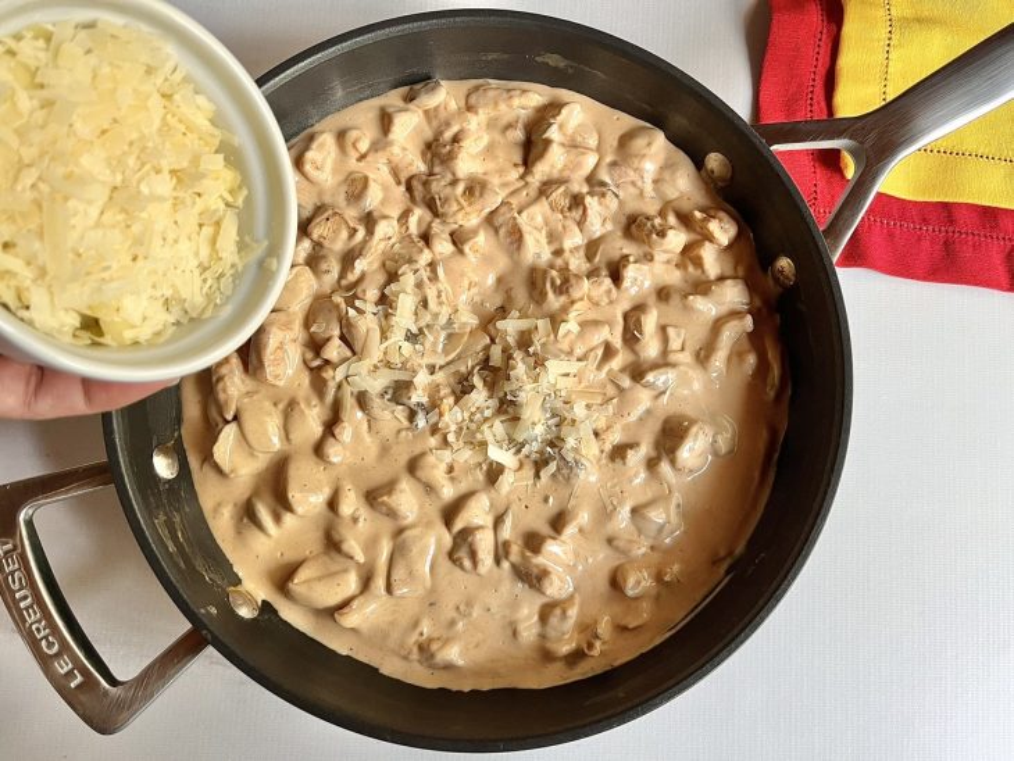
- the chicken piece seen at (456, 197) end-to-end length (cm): 3.8
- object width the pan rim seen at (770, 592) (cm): 29.1
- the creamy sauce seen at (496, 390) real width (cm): 25.0
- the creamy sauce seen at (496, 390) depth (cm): 56.5
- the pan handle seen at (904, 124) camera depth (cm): 57.3
